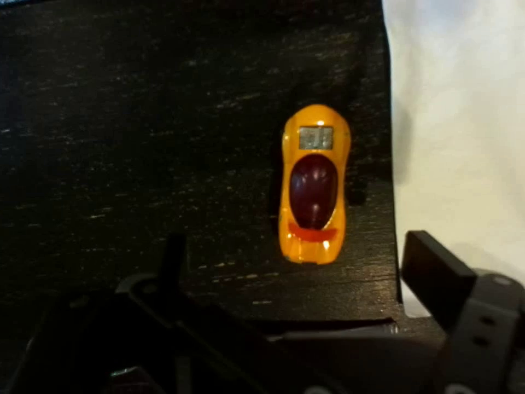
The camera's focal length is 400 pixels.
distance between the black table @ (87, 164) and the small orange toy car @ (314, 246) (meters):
0.12
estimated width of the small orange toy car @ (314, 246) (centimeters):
3
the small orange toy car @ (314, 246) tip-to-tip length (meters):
0.07
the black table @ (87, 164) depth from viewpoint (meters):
0.21
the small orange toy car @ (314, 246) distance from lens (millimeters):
179
